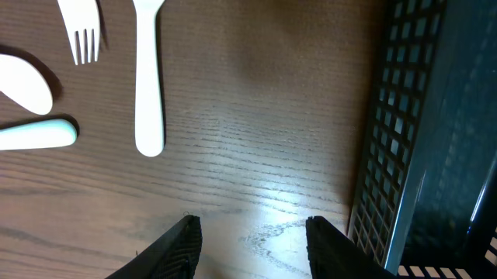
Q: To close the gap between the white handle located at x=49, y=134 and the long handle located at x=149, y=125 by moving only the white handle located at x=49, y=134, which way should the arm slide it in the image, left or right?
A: right
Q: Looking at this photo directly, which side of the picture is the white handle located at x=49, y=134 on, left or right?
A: left
